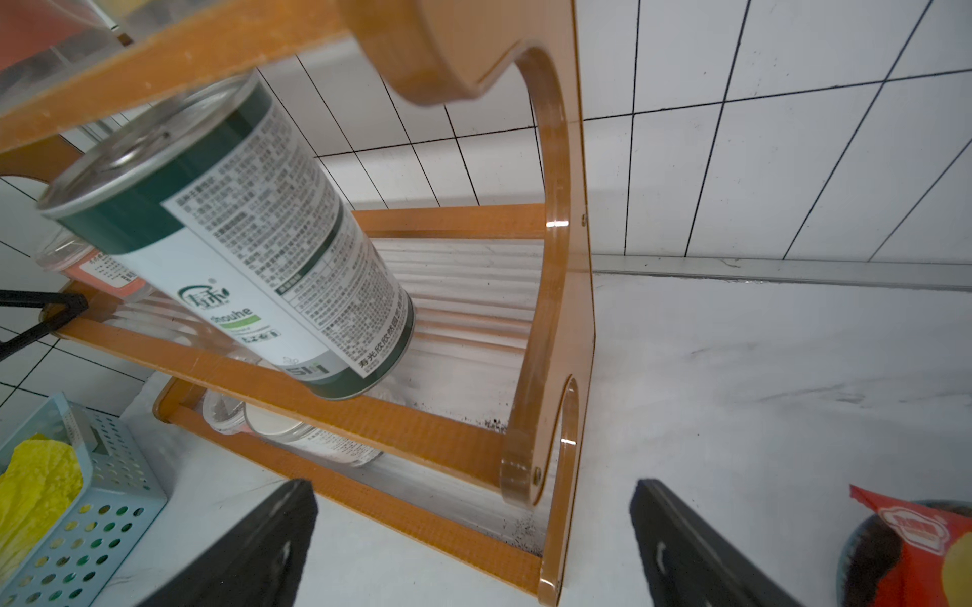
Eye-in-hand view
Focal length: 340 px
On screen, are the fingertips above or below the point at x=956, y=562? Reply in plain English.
In the image, the fingertips are above the point at x=956, y=562.
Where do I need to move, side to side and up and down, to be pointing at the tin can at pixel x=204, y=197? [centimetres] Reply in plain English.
Shift it 8.0 cm left and 6.9 cm up.
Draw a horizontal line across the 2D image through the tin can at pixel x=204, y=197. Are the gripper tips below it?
Yes.
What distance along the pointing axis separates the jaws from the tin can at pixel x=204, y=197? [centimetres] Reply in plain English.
About 3.9 cm.
